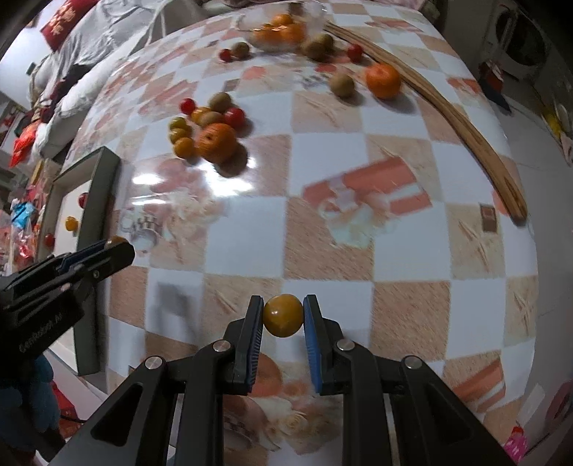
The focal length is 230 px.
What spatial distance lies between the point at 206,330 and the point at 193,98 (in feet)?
0.891

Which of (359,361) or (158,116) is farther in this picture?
(158,116)

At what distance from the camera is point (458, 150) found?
161 millimetres

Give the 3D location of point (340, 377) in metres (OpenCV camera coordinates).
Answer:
(0.018, 0.046, 0.060)

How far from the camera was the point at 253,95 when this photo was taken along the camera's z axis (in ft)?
0.715

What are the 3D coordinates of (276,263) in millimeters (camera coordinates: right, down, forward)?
(-7, 23, 167)

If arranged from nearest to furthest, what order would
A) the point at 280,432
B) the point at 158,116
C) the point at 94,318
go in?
the point at 280,432
the point at 94,318
the point at 158,116

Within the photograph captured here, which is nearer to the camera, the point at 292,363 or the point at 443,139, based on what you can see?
the point at 292,363

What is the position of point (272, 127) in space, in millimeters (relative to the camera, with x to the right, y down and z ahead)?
(-13, -101, 200)

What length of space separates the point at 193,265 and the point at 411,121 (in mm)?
244

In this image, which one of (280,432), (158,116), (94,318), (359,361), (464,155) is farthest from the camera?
(158,116)

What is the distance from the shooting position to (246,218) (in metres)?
0.180

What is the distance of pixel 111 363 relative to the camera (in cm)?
16.9

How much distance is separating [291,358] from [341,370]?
9.6 centimetres

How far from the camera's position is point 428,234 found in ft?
0.494

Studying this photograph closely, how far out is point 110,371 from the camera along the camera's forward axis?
0.166 metres

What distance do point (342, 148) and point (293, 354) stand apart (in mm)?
170

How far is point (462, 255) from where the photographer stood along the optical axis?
0.459 feet

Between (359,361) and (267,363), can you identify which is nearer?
(359,361)

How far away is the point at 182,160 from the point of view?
8.34 inches

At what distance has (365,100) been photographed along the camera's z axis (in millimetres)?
191

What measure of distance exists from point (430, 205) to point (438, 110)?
12.0cm

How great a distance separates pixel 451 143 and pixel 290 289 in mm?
204
